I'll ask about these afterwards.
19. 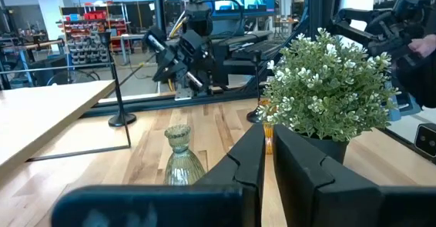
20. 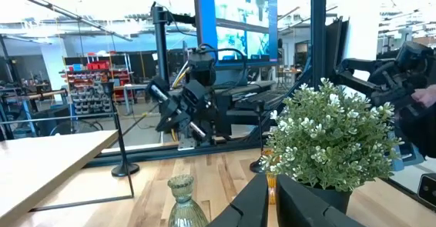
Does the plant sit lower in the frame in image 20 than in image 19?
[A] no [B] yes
B
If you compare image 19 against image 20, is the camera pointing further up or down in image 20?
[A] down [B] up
B
